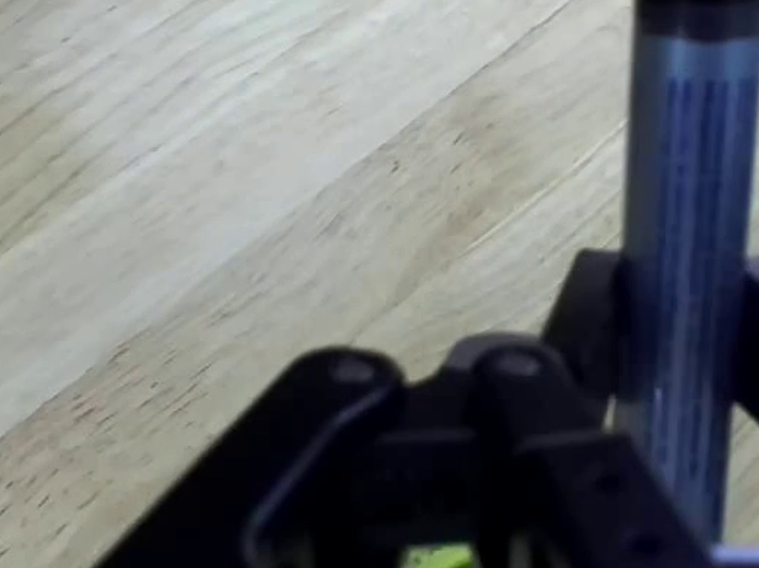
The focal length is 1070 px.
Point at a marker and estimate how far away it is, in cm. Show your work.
Position in the image: (705, 104)
Edges: (629, 115), (758, 126)
Span in pixels = √((758 − 629)² + (126 − 115)²) = 129 px
True span ≈ 1.8 cm
Depth = focal length × true span ÷ span in pixels = 1070 × 1.8 ÷ 129 = 14.9 cm
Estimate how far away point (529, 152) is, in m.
0.423
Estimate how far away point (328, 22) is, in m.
0.415
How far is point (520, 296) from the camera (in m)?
0.413
